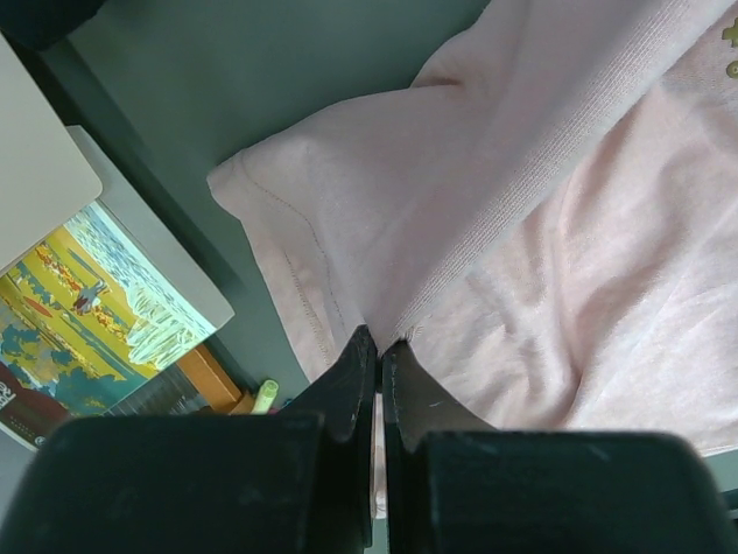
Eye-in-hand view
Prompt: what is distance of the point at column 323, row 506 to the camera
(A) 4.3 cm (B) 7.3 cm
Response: (A) 4.3 cm

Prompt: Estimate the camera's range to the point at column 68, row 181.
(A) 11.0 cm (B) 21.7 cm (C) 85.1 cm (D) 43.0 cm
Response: (B) 21.7 cm

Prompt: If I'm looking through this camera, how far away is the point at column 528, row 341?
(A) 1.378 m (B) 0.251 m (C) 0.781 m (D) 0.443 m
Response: (B) 0.251 m

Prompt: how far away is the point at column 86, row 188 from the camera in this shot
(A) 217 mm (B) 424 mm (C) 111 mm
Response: (A) 217 mm

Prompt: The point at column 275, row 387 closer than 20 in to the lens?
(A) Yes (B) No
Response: (A) Yes

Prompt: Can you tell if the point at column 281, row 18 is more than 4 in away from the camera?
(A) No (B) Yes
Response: (B) Yes

